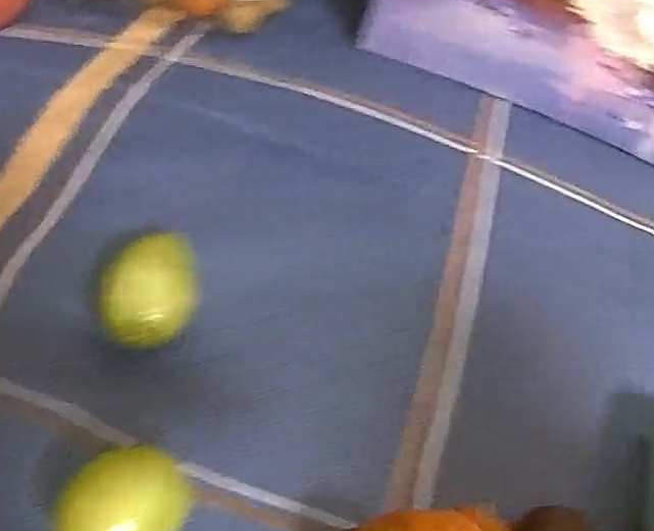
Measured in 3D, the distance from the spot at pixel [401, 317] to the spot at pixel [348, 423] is 5.7 cm.
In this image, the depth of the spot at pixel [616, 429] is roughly 26.1 cm.
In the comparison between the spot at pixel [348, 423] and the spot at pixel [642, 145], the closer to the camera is the spot at pixel [348, 423].
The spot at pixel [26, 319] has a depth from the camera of 24.8 cm.
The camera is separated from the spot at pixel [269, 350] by 25.8 cm.
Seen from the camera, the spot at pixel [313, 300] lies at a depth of 27.5 cm.
